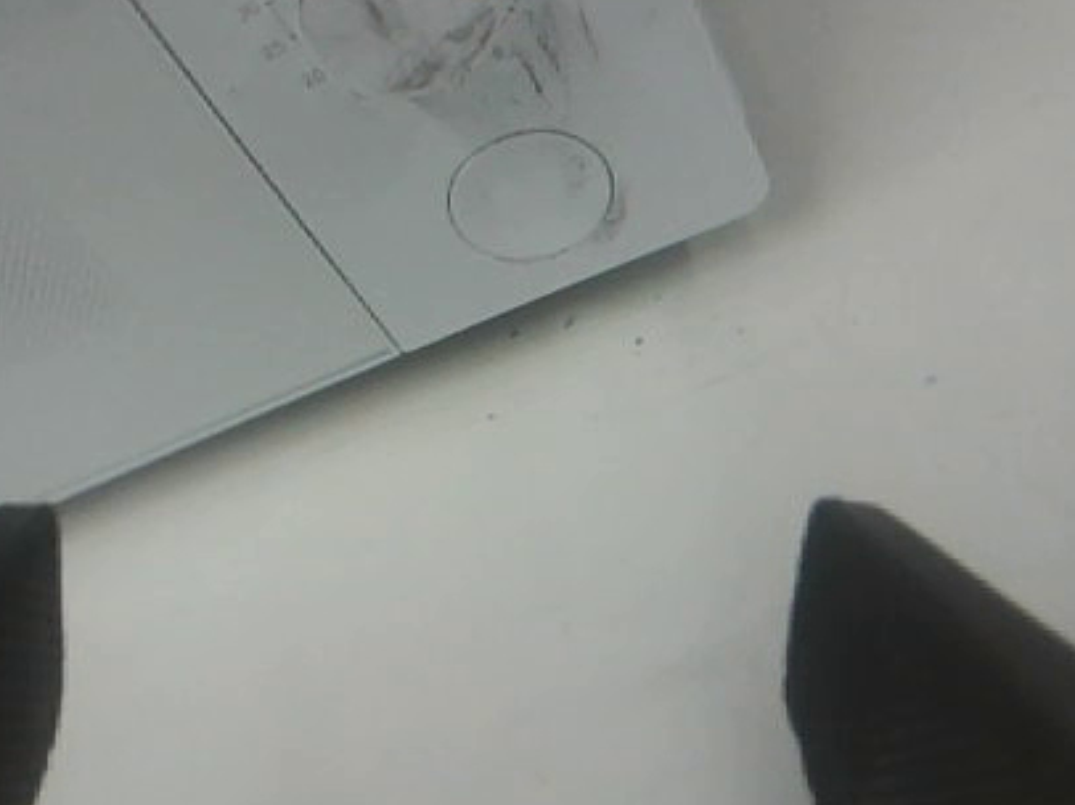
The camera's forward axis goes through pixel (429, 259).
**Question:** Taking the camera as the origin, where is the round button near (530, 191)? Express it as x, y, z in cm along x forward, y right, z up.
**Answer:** (28.2, 2.2, 1.3)

